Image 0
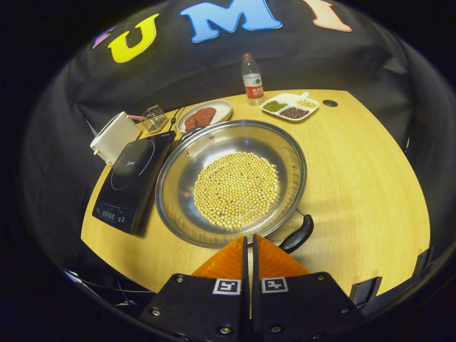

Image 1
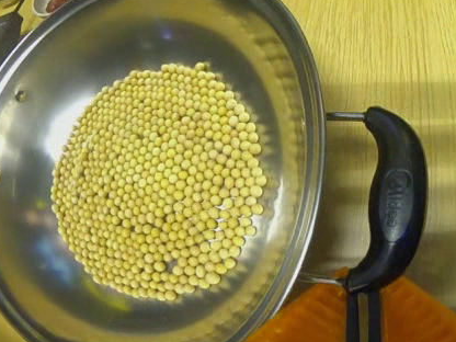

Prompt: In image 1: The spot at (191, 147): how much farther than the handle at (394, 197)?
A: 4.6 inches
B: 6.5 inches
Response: A

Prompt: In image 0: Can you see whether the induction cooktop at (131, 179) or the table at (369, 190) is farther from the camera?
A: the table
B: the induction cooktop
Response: B

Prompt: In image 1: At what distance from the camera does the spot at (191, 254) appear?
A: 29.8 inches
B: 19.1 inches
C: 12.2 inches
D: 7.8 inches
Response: D

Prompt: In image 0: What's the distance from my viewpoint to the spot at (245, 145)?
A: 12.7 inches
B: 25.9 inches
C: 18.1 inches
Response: A

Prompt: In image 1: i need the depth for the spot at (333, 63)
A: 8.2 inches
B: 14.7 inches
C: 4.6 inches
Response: A

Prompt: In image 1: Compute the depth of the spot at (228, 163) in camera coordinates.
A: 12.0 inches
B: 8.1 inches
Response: B

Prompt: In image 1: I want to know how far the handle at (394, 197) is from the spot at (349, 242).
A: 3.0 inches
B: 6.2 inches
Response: A

